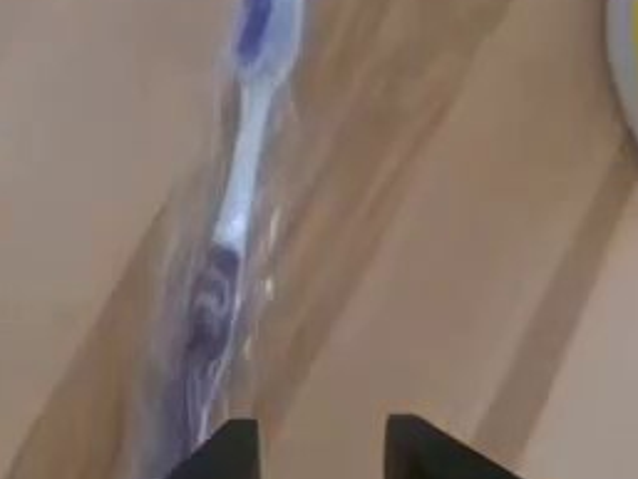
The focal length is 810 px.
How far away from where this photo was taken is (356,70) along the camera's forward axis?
18.5cm

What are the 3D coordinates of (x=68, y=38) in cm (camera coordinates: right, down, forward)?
(-5.1, -4.1, 16.4)

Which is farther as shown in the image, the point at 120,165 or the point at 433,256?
the point at 433,256

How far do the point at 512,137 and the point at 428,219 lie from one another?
0.030 meters

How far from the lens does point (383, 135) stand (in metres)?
0.186

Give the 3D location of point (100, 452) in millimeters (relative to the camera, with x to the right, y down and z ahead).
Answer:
(-45, 44, 161)

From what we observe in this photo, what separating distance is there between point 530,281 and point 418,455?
115mm

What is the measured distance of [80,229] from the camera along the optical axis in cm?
16.2

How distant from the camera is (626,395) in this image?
205 millimetres

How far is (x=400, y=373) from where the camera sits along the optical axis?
7.26 inches

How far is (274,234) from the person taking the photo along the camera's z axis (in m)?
0.176

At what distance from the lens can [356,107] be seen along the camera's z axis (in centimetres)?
18.4

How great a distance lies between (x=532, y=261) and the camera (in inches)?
7.78

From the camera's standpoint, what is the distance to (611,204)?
0.206 metres

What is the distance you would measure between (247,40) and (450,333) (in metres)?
0.081

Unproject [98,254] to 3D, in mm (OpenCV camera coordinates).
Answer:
(-46, 3, 163)

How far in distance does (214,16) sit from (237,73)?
0.042 ft

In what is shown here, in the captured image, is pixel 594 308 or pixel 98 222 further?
pixel 594 308

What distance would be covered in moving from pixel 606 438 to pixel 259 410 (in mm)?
90

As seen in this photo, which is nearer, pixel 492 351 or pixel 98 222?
pixel 98 222

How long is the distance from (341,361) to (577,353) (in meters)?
0.062
